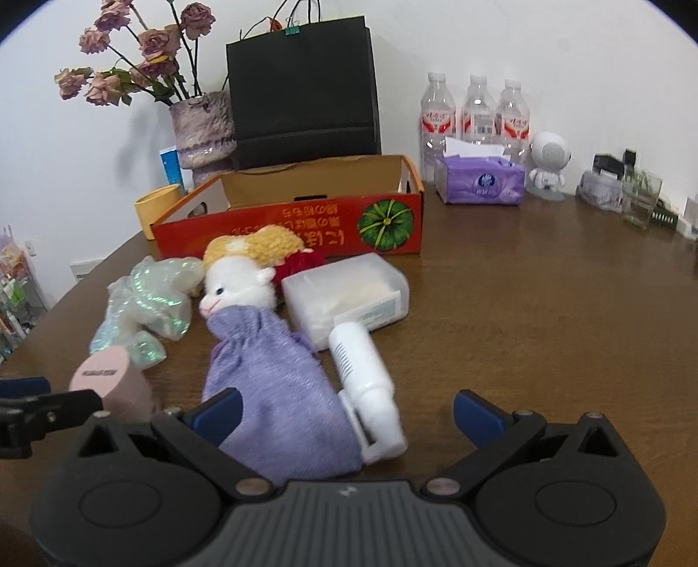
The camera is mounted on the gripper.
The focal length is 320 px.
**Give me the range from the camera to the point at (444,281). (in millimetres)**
310 millimetres.

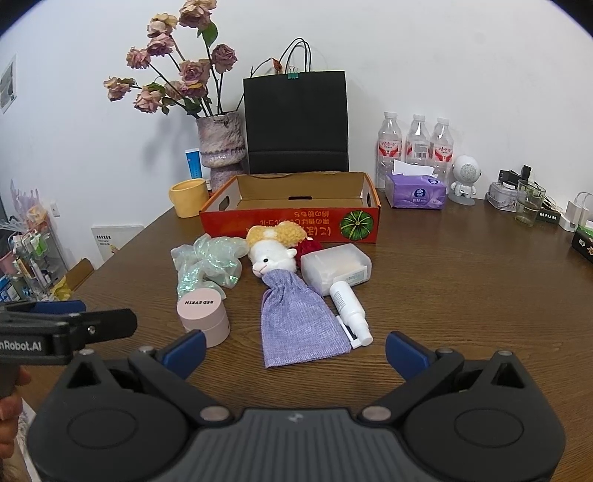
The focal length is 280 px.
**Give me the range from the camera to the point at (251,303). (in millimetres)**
381 millimetres.

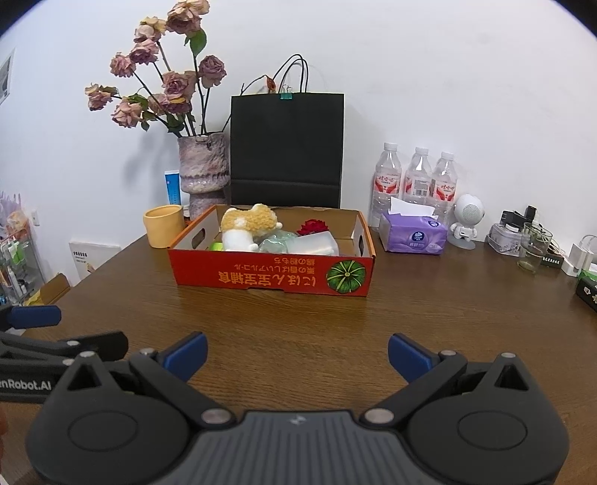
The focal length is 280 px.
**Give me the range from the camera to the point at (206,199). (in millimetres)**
673 millimetres.

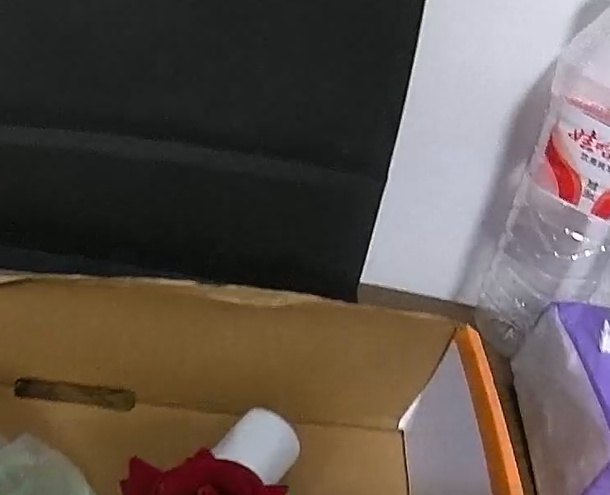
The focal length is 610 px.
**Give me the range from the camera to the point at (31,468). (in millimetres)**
192 millimetres.

